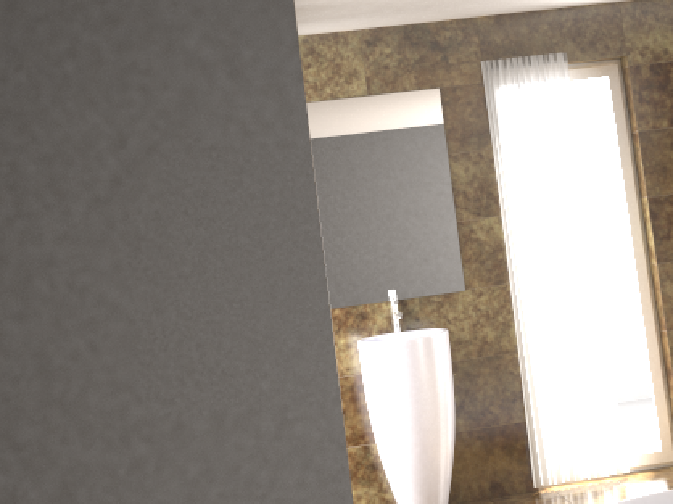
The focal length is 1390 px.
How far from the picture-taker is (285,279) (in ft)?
11.4

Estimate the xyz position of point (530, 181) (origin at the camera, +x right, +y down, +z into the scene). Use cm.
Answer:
(103, -38, 738)

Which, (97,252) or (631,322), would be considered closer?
(97,252)

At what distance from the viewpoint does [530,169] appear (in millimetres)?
7368

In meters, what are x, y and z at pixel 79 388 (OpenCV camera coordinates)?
(-0.61, 0.32, 3.43)

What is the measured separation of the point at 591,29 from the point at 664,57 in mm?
427

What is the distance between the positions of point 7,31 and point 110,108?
0.32m

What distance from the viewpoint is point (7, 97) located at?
340 centimetres

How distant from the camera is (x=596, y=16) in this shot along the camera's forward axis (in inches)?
292

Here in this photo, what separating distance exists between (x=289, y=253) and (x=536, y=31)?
168 inches

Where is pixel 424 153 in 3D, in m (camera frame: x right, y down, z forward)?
(0.47, -0.52, 7.35)

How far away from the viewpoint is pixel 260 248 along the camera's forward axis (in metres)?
3.47

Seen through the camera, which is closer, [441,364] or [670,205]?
[441,364]

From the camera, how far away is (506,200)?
7358 millimetres

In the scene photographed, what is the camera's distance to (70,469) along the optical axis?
11.3 ft

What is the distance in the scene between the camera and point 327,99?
288 inches

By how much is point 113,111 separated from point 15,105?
24cm

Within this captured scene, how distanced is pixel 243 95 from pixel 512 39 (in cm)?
417

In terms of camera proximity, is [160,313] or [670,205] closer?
[160,313]

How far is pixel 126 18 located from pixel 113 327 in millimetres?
756

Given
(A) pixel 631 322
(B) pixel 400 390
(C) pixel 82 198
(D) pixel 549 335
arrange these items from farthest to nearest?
(A) pixel 631 322 → (D) pixel 549 335 → (B) pixel 400 390 → (C) pixel 82 198

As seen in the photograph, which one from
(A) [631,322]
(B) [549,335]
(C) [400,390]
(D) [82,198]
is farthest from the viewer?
(A) [631,322]

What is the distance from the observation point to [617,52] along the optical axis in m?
7.44
